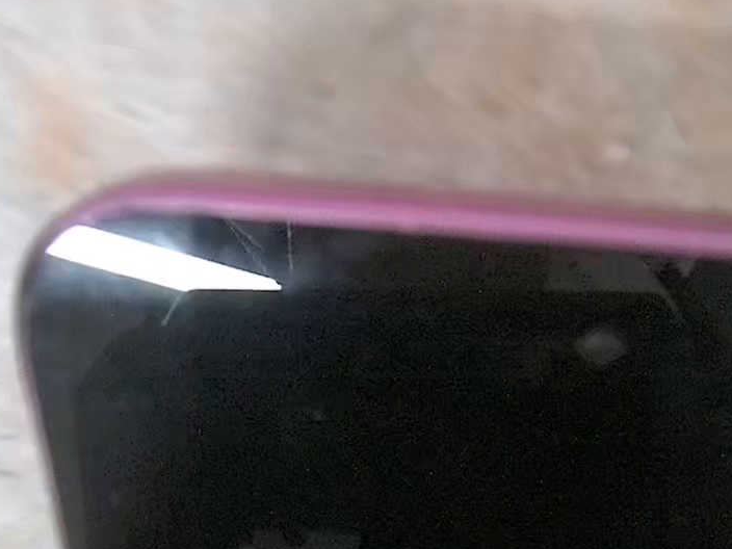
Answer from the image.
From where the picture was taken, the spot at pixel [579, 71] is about 7.4 cm away.
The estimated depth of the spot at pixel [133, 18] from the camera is 7.7 cm.
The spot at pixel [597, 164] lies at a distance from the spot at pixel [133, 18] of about 4.8 cm.
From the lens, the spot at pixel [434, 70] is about 7.5 cm away.
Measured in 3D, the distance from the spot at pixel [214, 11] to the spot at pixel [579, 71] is 3.6 cm.
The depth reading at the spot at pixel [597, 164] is 7.5 cm.
